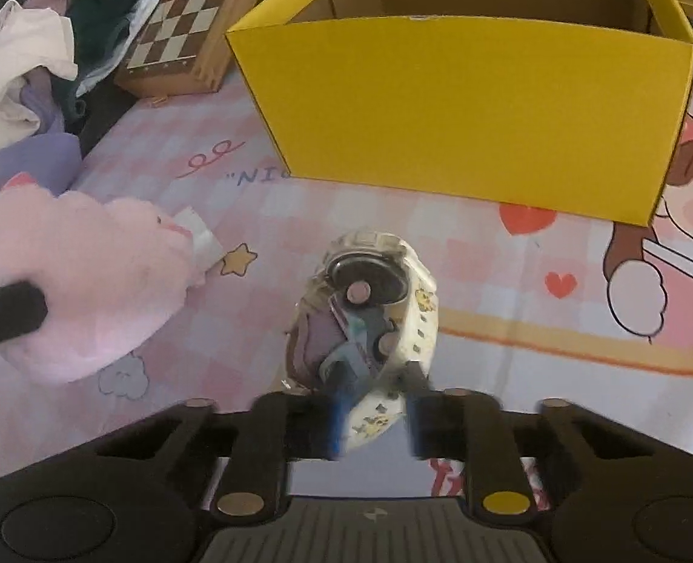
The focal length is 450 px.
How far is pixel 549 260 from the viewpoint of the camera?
0.736 ft

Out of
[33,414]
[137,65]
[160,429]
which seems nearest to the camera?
[160,429]

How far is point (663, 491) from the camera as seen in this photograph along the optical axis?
0.159 feet

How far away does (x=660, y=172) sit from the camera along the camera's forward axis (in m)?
0.182

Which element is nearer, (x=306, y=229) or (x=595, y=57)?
(x=595, y=57)

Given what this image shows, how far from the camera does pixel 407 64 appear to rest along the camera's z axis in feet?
0.640

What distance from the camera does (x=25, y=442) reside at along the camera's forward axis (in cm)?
24.7

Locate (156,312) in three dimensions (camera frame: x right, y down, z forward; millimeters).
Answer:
(-82, 14, 182)

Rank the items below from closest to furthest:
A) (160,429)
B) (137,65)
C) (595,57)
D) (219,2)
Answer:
(160,429), (595,57), (219,2), (137,65)

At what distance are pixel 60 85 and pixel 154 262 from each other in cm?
41.0

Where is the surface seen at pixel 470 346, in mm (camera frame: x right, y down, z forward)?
(60, 32, 211)

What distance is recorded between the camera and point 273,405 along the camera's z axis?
94 mm

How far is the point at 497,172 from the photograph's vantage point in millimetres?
233

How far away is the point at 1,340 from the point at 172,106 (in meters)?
0.386

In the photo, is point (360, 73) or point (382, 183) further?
point (382, 183)

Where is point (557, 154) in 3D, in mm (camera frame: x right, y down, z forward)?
(106, -63, 204)

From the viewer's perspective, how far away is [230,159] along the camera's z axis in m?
0.349

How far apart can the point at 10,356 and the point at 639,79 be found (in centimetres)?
27.6

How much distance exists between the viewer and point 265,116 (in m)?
0.268

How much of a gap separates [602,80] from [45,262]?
23.4 centimetres

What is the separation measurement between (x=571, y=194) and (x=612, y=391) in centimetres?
10.8

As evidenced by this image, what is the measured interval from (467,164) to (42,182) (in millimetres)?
398

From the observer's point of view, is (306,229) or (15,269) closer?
(15,269)
